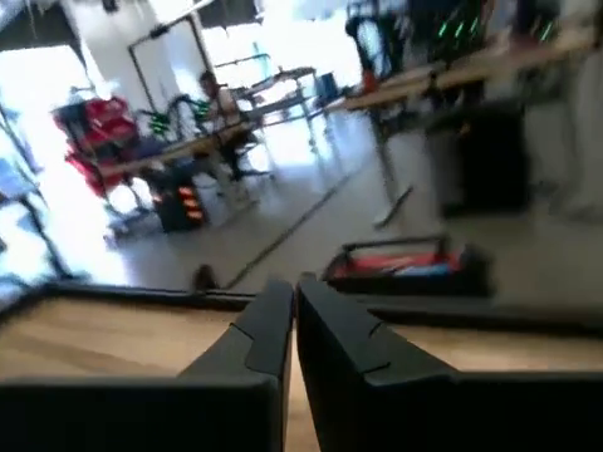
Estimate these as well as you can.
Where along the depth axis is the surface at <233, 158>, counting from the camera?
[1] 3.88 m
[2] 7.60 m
1
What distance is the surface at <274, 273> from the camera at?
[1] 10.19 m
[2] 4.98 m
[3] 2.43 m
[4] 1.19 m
3
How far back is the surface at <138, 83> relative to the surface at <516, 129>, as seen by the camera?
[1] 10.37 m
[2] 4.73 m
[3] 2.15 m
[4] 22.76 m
3
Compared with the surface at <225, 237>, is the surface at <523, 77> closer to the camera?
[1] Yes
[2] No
1
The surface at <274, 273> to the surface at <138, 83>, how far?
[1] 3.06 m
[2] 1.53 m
1
